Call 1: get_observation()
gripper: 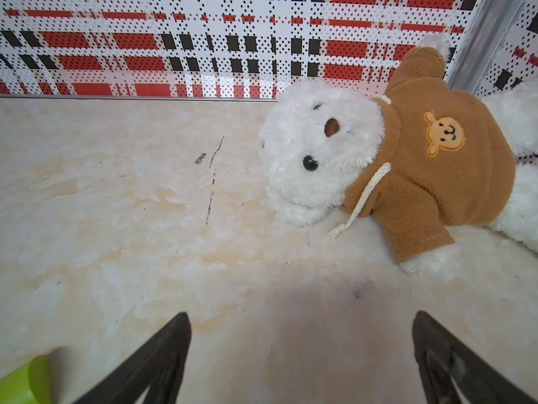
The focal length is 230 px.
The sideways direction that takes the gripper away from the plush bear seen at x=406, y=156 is left.
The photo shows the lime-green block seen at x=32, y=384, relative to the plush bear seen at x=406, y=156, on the left.
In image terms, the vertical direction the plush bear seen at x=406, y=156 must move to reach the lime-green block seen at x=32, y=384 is down.
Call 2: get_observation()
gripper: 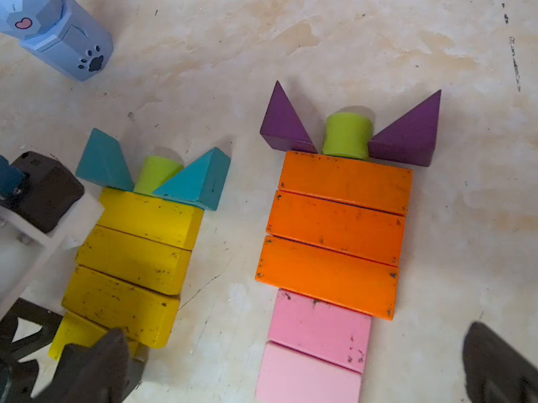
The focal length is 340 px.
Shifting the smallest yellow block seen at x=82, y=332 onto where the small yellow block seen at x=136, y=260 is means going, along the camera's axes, 0.036 m to the right, 0.046 m up and 0.008 m forward.
